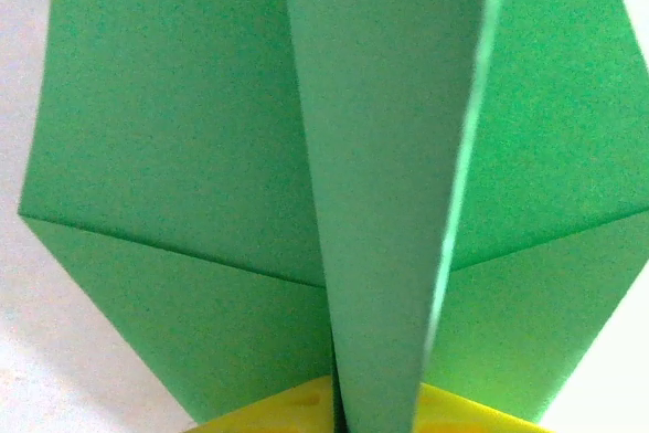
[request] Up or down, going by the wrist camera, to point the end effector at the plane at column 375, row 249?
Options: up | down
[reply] up
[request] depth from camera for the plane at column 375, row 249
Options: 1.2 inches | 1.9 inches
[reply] 1.9 inches
